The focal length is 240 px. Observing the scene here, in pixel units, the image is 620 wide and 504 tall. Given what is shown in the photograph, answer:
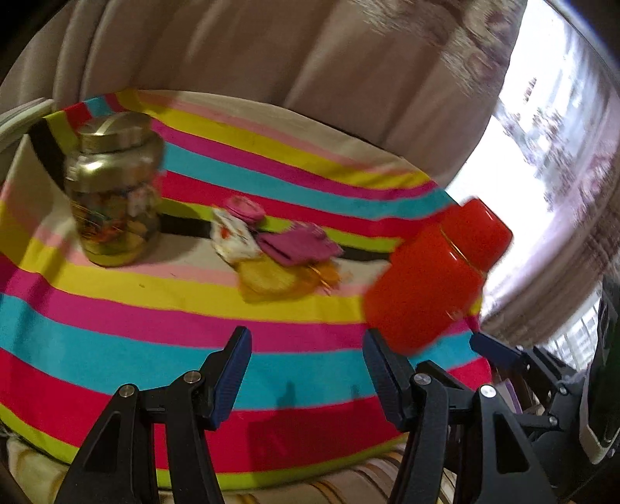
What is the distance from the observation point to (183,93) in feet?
1.204

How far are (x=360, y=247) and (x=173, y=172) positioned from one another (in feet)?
1.330

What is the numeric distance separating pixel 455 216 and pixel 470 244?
3.9 cm

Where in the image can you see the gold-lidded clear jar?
[114, 190]

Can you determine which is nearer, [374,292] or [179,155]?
[374,292]

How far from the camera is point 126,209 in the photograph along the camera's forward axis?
0.657 ft

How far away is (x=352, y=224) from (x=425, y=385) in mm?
487

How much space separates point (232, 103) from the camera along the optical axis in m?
0.418

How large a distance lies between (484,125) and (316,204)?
0.538 metres

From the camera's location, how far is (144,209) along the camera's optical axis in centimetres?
22.7

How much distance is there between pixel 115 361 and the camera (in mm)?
168

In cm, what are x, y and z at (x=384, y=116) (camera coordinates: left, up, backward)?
(-20.6, 39.0, -51.2)

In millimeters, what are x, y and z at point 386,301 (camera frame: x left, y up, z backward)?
(-105, -46, -298)

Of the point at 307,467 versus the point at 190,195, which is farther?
the point at 190,195

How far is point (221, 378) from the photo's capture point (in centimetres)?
7.7

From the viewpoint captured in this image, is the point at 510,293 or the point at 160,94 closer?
the point at 160,94

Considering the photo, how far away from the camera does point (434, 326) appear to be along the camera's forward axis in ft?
0.869

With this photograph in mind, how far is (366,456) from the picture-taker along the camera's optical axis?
195 millimetres
